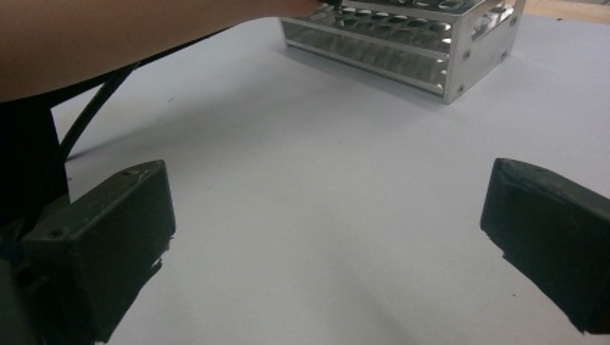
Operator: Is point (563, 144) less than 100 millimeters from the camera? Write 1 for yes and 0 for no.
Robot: 0
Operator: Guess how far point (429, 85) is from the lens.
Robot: Roughly 274 millimeters
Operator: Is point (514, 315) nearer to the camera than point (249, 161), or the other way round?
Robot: Point (514, 315)
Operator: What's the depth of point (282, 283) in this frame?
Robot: Roughly 181 millimeters
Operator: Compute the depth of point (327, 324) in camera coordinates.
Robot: Roughly 161 millimeters
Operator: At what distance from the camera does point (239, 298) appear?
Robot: Roughly 181 millimeters
